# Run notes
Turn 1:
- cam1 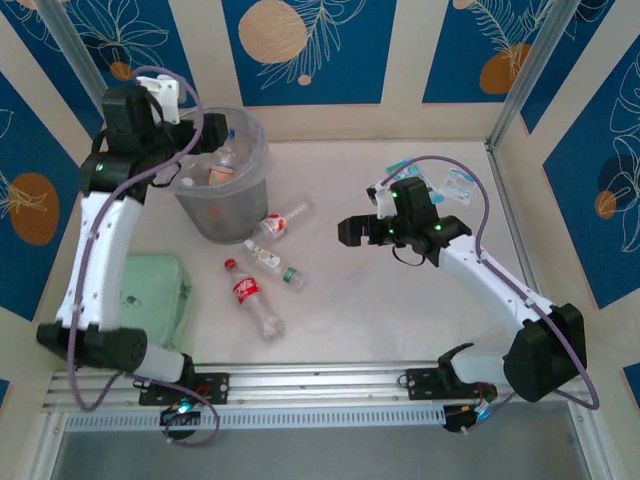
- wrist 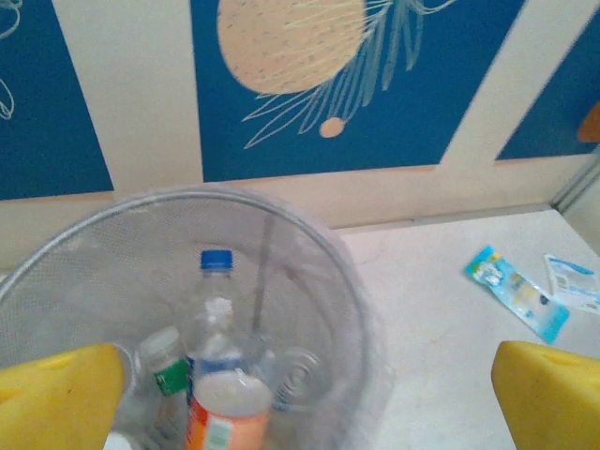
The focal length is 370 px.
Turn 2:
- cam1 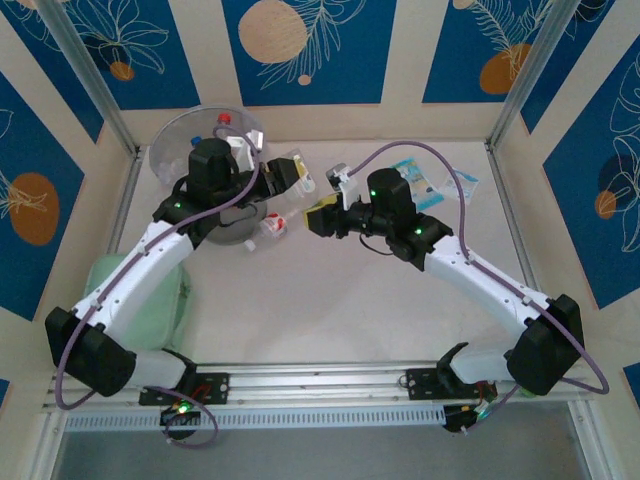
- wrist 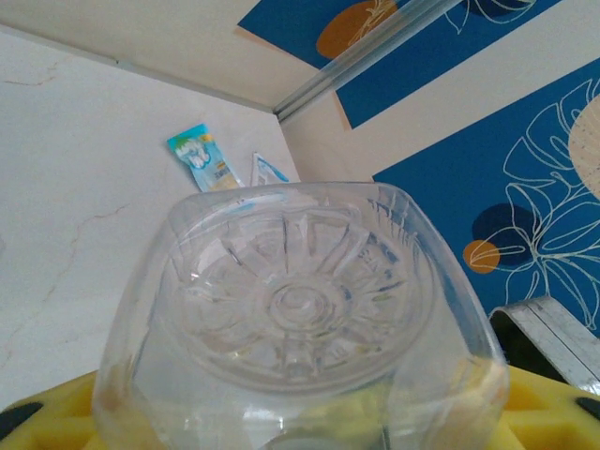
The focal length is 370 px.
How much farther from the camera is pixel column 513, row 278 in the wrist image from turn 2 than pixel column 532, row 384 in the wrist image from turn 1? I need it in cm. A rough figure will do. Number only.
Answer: 56
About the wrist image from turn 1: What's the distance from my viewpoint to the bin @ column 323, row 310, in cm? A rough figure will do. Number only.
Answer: 32
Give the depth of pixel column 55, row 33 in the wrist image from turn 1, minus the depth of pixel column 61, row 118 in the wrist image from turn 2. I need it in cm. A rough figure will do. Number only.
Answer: -7
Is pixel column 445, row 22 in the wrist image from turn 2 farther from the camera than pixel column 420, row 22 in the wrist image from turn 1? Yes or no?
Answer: yes
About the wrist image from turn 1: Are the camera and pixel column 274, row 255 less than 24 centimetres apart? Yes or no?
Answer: no
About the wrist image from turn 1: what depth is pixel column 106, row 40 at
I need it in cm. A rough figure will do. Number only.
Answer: 37
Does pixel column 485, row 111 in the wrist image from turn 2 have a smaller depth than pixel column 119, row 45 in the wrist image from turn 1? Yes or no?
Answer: no
